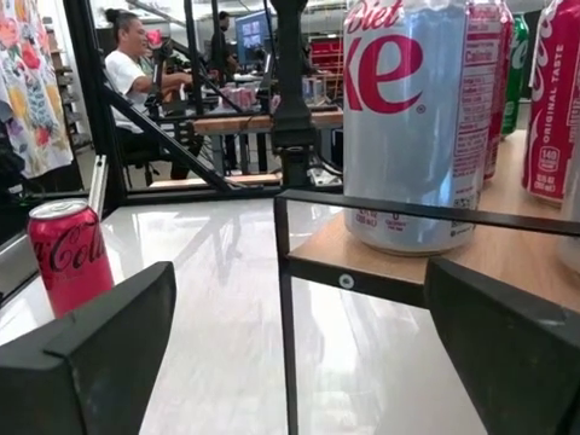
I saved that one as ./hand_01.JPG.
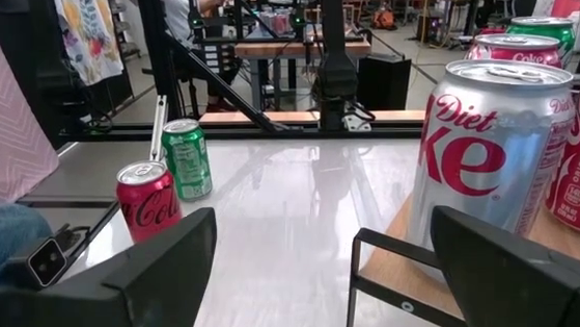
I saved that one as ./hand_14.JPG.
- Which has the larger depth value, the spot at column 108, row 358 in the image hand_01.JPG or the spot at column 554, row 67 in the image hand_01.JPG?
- The spot at column 554, row 67 in the image hand_01.JPG
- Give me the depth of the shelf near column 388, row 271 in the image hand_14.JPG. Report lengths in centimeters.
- 21.4 centimeters
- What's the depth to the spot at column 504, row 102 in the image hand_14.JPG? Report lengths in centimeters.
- 14.5 centimeters
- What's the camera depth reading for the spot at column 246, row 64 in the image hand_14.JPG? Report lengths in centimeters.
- 274.4 centimeters
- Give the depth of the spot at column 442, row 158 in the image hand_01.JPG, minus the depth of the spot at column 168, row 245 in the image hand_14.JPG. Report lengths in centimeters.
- 9.0 centimeters
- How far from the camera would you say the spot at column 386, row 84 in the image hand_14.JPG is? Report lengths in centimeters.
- 291.2 centimeters
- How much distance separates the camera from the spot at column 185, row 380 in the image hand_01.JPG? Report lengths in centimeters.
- 33.6 centimeters
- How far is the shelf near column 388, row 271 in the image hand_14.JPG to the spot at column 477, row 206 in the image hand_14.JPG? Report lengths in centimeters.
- 7.6 centimeters
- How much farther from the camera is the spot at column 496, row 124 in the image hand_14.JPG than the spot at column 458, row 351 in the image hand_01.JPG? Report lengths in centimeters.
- 5.3 centimeters
